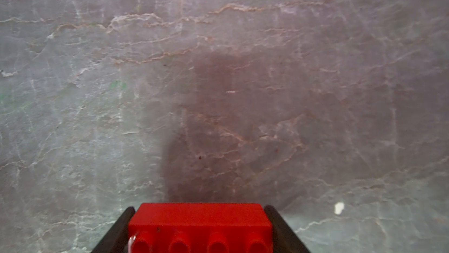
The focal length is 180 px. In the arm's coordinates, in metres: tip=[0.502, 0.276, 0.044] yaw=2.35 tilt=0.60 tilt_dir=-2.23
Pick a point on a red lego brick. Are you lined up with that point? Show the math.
Red lego brick: pixel (200, 226)
Where the gripper would land if lowered vertically: (201, 219)
Error right in the image ≈ 0.001 m
Error up in the image ≈ 0.007 m (as if seen from straight overhead; perspective puts the point's pixel below the landing spot)
Image right, in the arm's axes = (cos(yaw), sin(yaw)) = (cos(2.35), sin(2.35)) = (-0.703, 0.711)
Image up, in the arm's axes = (-sin(yaw), cos(yaw)) = (-0.711, -0.703)
Move = error right · image right + error up · image up = 0.001 · (-0.703, 0.711) + 0.007 · (-0.711, -0.703) = (-0.006, -0.004) m
Target = tip + move = (0.502, 0.276) + (-0.006, -0.004) = (0.496, 0.272) m
Distance to move = √((-0.006)² + (-0.004)²) = 0.007 m
Lined up (within 0.02 m)? 0.007 < 0.02, so yes
